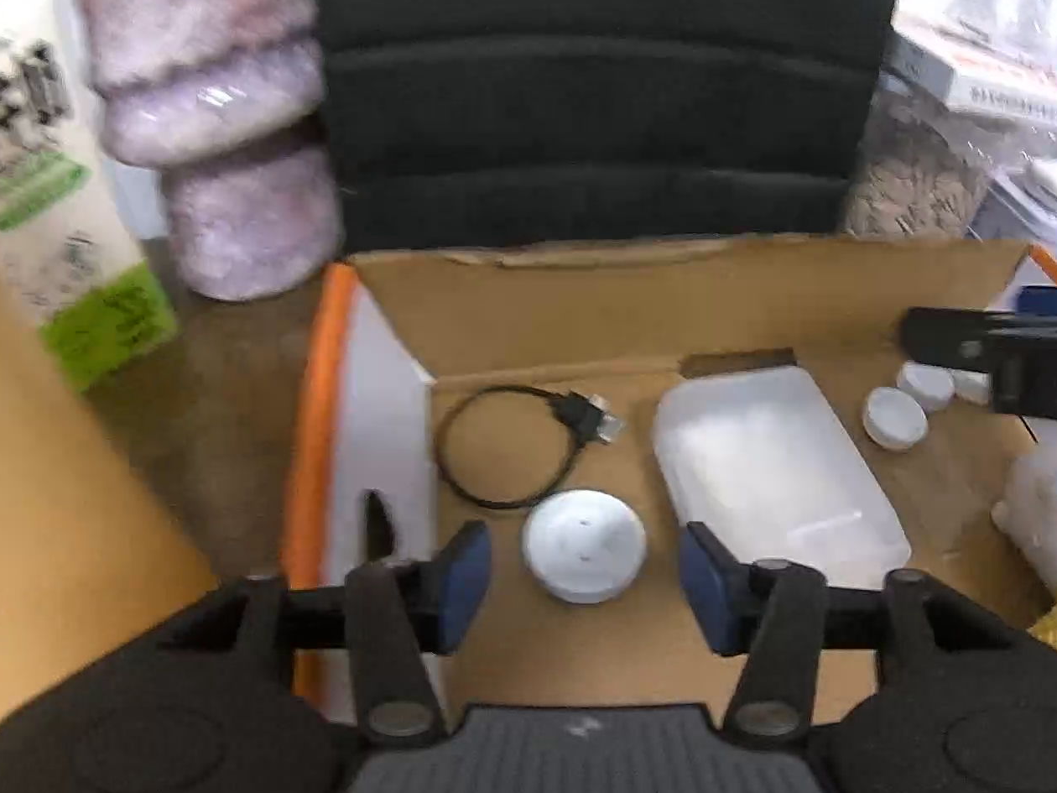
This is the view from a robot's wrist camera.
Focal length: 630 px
[request] Identify whichever of the cardboard box at <670, 287> and the round white disc at <584, 555> lies farther from the camera.
(a) the round white disc
(b) the cardboard box
[reply] b
[request] how wide is the round white disc at <584, 555>, more than 0.026 meters?
(a) Yes
(b) No
[reply] a
